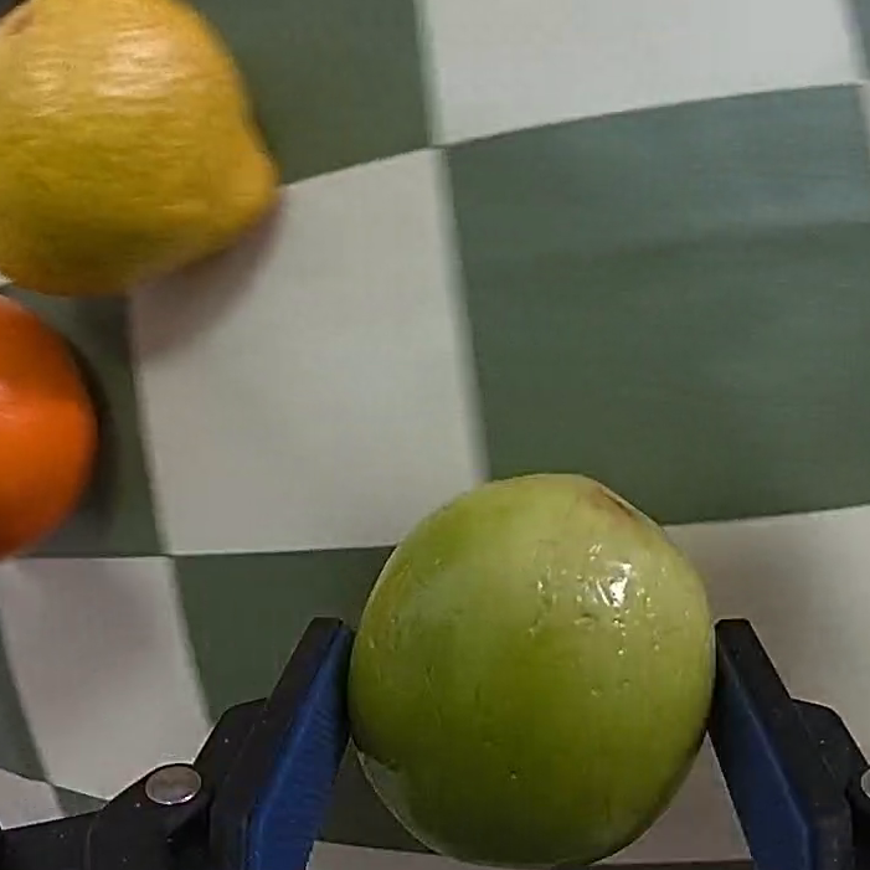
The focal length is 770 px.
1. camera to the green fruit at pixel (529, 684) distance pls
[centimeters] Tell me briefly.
The depth of the green fruit at pixel (529, 684) is 9 cm.
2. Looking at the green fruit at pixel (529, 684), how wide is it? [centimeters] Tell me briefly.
For the green fruit at pixel (529, 684), the width is 5 cm.
